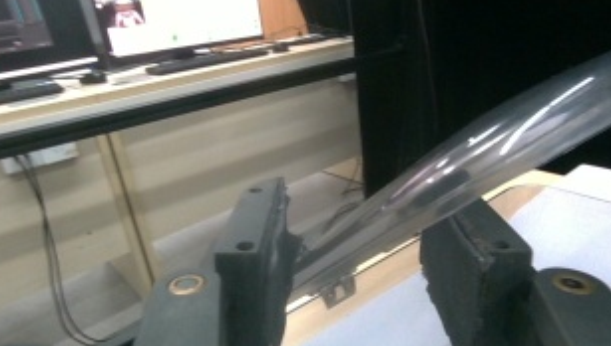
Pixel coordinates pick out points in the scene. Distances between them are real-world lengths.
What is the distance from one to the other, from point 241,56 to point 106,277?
0.979 m

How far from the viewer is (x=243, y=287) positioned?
2.87 inches

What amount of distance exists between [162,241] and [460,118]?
107.3 centimetres

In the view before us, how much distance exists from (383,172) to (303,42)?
0.676 metres

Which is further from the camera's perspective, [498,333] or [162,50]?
[162,50]

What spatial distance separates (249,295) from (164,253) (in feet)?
5.133

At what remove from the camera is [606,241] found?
373mm

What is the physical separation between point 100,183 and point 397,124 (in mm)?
937

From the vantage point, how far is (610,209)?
0.423 metres

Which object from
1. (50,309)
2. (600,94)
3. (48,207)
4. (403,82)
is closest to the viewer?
(600,94)

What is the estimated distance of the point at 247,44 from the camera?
175.8 centimetres

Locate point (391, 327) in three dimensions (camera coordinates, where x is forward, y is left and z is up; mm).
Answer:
(305, -61, -111)

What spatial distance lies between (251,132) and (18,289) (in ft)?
2.737

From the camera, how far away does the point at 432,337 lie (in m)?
0.291

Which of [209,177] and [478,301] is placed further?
[209,177]

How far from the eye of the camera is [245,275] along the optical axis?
0.073 metres

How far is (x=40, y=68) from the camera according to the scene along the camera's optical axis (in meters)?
1.398

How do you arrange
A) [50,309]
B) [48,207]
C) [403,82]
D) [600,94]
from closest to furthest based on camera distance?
1. [600,94]
2. [48,207]
3. [403,82]
4. [50,309]

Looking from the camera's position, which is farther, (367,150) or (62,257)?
(367,150)

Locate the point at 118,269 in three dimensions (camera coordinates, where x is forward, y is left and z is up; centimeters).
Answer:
(165.7, 71.9, -37.1)

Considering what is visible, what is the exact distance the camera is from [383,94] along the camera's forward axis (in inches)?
54.00

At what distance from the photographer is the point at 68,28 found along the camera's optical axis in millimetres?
1413

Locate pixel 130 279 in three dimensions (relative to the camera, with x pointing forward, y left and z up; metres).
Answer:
(1.541, 0.627, -0.381)
